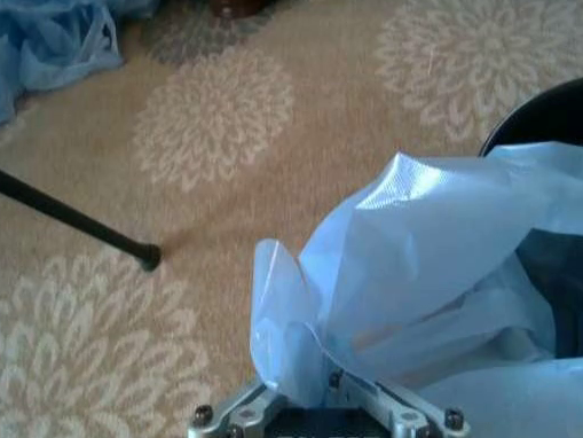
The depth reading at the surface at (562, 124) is 260 millimeters.
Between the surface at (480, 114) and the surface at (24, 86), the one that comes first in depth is the surface at (480, 114).
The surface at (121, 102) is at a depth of 830 millimeters.
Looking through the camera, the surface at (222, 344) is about 490 millimeters away.
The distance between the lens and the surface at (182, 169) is 683 millimeters.
